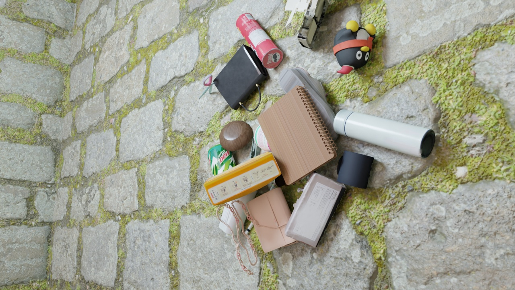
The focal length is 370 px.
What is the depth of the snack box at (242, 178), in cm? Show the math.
Edges: (207, 195), (277, 163)
Physical size across the line of sight ≈ 20.9 cm
Size in pixels = √((277 − 207)² + (195 − 163)²) = 77 px
Distance from the camera = focal length × physical size / size in pixels = 370 × 20.9 / 77 = 100.4 cm
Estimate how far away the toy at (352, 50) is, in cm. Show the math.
Edges: (349, 20), (349, 73)
Physical size across the line of sight ≈ 13.2 cm
Size in pixels = 73 − 20 = 53 px
Distance from the camera = focal length × physical size / size in pixels = 370 × 13.2 / 53 = 92.2 cm
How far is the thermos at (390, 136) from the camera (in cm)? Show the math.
Edges: (333, 122), (434, 145)
Physical size across the line of sight ≈ 24.1 cm
Size in pixels = √((434 − 333)² + (145 − 122)²) = 104 px
Distance from the camera = focal length × physical size / size in pixels = 370 × 24.1 / 104 = 85.7 cm
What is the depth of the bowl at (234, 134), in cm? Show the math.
Edges: (219, 135), (253, 135)
Physical size across the line of sight ≈ 11.1 cm
Size in pixels = 253 − 219 = 34 px
Distance from the camera = focal length × physical size / size in pixels = 370 × 11.1 / 34 = 120.8 cm
